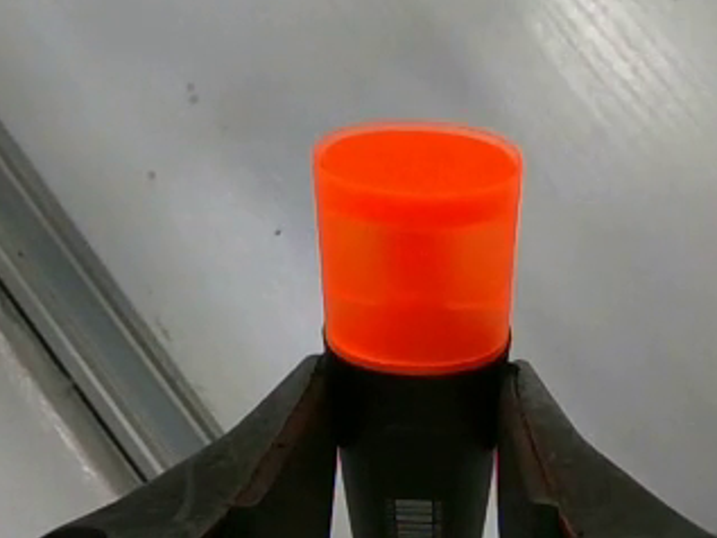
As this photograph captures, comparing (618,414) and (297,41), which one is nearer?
(618,414)

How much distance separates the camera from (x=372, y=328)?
12.5 centimetres

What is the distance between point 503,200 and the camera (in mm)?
116

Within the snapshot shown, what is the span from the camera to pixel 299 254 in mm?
377

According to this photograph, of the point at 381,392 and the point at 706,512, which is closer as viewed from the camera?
the point at 381,392

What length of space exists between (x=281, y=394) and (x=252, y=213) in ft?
0.859

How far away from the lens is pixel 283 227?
1.240 ft

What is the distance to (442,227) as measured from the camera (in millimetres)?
113

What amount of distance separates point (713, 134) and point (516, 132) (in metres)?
0.073

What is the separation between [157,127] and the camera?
394 mm

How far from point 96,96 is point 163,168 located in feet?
0.150

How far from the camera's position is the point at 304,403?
0.398ft

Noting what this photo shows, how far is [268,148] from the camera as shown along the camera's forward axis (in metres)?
0.377

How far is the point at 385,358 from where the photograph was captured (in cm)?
12.7

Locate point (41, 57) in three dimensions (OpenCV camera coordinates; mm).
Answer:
(-140, -94, 410)

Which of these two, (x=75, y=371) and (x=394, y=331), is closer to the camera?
(x=394, y=331)

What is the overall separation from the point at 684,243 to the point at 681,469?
88 millimetres

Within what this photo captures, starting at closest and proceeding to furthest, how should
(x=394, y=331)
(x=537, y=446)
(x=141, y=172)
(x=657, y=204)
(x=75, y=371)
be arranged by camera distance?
(x=537, y=446) < (x=394, y=331) < (x=657, y=204) < (x=141, y=172) < (x=75, y=371)

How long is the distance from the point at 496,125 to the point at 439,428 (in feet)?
0.739

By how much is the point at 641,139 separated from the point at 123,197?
0.735 ft

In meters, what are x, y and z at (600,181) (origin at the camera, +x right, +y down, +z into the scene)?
(0.092, -0.033, 0.330)

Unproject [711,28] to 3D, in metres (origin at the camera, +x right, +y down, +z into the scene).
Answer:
(0.128, -0.088, 0.311)

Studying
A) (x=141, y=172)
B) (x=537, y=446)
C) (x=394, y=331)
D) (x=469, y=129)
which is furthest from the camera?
(x=141, y=172)
